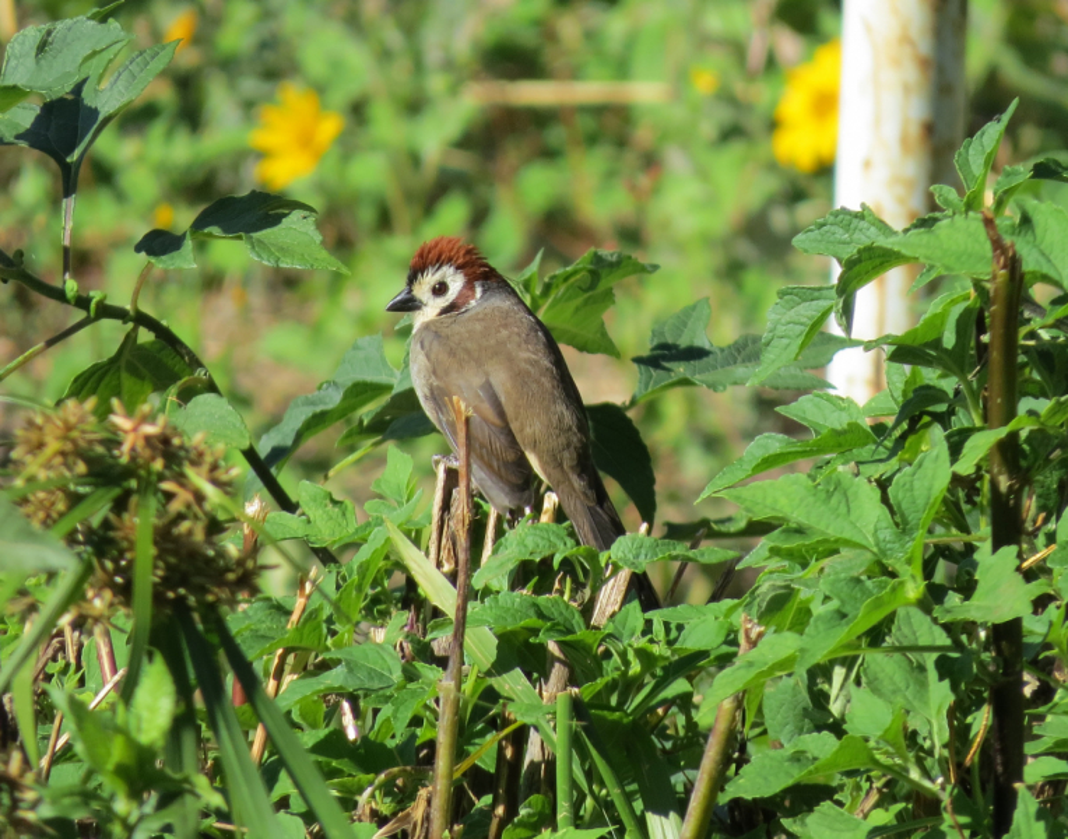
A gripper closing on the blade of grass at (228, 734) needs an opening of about 0.7 centimetres.
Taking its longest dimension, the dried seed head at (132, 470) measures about 8.9 centimetres.
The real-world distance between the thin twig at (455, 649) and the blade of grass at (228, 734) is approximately 11.3 centimetres.
